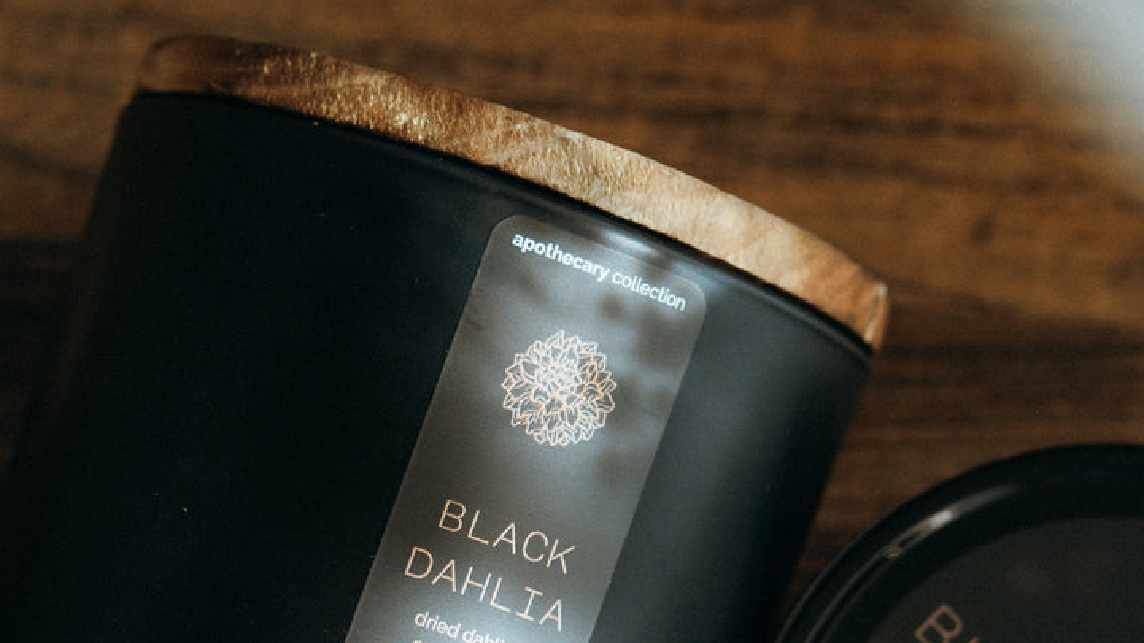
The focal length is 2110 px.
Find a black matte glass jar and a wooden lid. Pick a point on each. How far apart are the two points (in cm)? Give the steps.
Black matte glass jar: at (367, 597), depth ≈ 20.7 cm
Wooden lid: at (529, 164), depth ≈ 20.5 cm
Offset in the image plane ≈ 4.5 cm
Depth offset = 20.7 - 20.5 = 0.2 cm
Total distance = √(offset in the image plane² + depth offset²) = √(4.5² + 0.2²) = 4.5 cm
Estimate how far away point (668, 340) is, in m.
0.209
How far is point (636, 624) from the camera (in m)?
0.213
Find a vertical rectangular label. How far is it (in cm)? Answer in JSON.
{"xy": [506, 531], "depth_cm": 20.7}
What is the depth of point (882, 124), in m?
0.261
